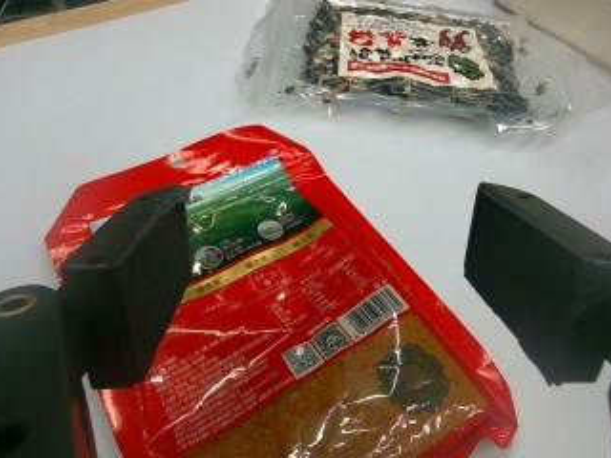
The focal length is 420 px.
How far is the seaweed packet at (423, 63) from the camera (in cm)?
33.2
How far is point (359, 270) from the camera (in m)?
0.203
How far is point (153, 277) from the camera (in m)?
0.083
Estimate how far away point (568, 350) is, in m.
0.074
